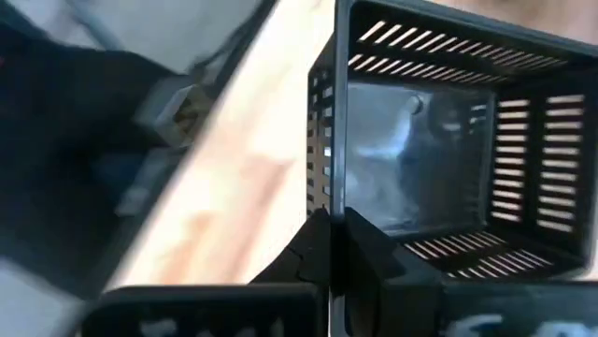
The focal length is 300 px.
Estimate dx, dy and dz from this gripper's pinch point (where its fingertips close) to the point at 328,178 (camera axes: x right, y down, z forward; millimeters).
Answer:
(-2, -16, -3)

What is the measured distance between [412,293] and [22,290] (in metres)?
0.34

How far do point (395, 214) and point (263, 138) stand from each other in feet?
0.50

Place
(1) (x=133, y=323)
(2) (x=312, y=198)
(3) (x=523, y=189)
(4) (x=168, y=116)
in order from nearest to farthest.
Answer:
(1) (x=133, y=323), (2) (x=312, y=198), (3) (x=523, y=189), (4) (x=168, y=116)

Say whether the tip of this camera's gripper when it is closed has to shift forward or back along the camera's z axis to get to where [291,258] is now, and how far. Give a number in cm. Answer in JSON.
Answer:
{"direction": "back", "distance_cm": 4.0}

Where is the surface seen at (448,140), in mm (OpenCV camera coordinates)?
(95, -19, 200)

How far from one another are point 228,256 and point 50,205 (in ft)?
0.59

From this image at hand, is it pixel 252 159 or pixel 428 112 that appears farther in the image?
pixel 252 159

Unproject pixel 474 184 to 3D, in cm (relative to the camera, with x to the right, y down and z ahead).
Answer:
(11.6, 1.0, 20.8)

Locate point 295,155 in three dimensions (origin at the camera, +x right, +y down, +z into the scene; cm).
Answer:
(-0.9, -1.3, 28.4)

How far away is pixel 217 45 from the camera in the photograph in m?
0.34

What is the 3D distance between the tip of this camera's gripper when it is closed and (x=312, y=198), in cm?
2.2

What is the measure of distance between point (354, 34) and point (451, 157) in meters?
0.12

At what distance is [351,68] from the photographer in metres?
0.17

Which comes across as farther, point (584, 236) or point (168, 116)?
point (168, 116)

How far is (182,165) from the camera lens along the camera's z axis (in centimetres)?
28.5

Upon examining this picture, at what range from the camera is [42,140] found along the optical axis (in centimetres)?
30.4

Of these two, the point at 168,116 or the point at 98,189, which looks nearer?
the point at 168,116

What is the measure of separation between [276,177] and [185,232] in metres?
0.09

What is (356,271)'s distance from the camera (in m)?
0.07

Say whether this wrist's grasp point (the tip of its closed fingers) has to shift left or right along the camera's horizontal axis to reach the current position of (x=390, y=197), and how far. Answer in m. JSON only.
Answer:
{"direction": "right", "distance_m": 0.042}

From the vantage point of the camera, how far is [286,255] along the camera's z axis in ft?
0.23

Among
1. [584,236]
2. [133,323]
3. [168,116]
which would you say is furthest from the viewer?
[168,116]

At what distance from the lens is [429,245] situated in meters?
0.18

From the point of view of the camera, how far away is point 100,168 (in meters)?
0.29

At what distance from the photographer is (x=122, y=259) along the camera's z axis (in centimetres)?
25.6

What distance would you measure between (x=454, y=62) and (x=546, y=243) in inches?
4.83
